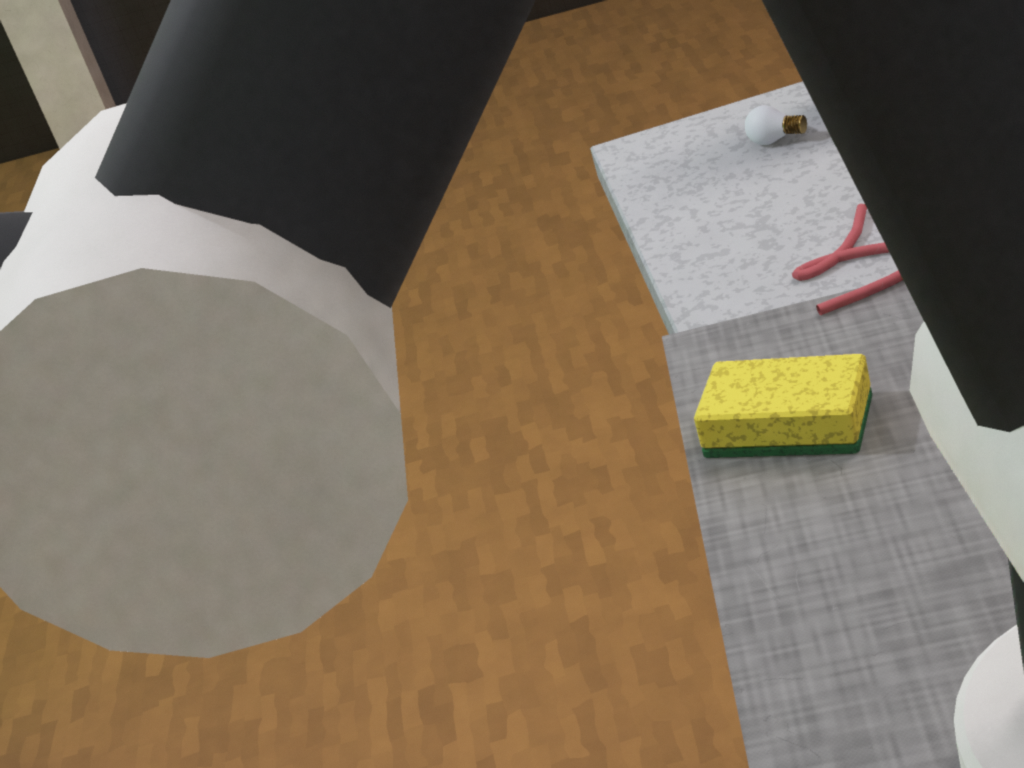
* **the sponge at pixel <785, 407> camera distance:** 823 millimeters
* **measured depth of the bulb at pixel <772, 125>:** 1144 millimeters
* **3D dist the spot at <339, 432> to the sponge at pixel <785, 407>:** 510 millimeters
